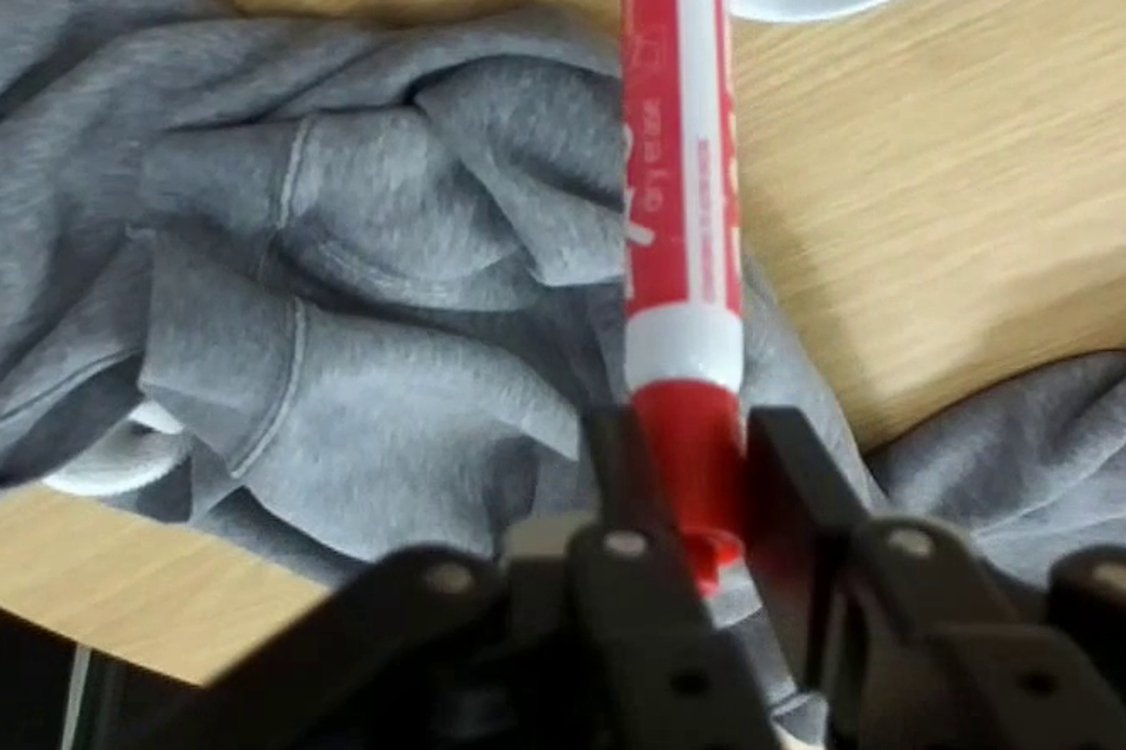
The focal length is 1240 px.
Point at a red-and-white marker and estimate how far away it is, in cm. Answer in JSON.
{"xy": [680, 145], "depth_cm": 17.9}
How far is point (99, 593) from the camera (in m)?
0.663
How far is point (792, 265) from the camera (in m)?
0.460
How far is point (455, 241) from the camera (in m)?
0.373
